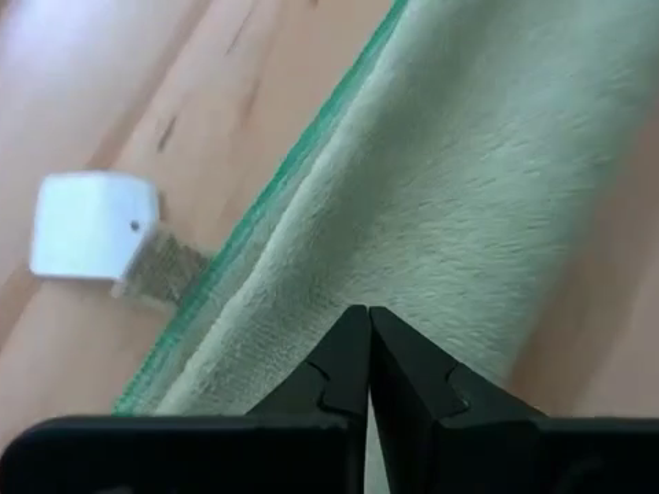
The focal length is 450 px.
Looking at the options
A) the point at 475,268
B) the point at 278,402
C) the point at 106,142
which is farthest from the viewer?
the point at 106,142

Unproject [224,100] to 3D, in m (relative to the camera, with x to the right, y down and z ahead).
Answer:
(-0.036, -0.050, 0.153)

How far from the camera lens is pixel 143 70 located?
157 mm

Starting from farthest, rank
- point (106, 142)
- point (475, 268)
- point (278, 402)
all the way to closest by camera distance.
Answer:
1. point (106, 142)
2. point (475, 268)
3. point (278, 402)

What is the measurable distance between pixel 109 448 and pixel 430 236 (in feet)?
0.367

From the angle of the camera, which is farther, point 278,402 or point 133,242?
point 133,242

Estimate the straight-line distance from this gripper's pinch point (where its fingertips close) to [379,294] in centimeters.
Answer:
2.4

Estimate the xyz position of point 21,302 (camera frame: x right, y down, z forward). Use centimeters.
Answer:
(-10.3, 1.9, 14.8)

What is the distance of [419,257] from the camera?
133 mm

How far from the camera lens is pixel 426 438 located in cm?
6.2

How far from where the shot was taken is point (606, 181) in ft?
0.449

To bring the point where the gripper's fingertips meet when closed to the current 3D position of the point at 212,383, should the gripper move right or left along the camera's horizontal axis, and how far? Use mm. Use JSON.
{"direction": "left", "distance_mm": 45}

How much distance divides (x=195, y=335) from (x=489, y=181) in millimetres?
102

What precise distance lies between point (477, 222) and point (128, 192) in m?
0.114

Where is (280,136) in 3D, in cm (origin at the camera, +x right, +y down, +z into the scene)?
(-1.6, -3.7, 15.0)

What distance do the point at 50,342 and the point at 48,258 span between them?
0.028 meters

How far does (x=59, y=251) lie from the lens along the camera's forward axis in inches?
5.85

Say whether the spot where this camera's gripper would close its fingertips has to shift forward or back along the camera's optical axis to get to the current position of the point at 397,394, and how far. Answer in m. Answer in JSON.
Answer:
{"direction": "back", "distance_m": 0.033}

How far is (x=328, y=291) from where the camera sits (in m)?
0.133

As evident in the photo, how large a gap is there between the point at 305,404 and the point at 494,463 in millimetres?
26

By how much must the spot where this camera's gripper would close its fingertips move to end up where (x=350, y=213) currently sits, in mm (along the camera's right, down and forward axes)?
(-5, -30, 25)

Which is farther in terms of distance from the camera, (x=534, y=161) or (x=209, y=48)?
(x=209, y=48)

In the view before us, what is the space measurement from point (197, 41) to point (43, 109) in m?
0.060

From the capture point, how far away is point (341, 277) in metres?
0.134

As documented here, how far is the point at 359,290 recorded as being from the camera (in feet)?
0.436

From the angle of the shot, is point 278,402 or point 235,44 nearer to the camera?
point 278,402

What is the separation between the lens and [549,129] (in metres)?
0.136
